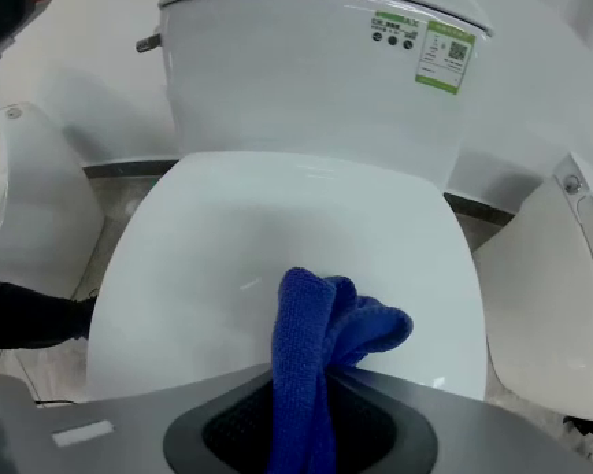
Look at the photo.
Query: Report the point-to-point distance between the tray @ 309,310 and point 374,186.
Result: tray not visible
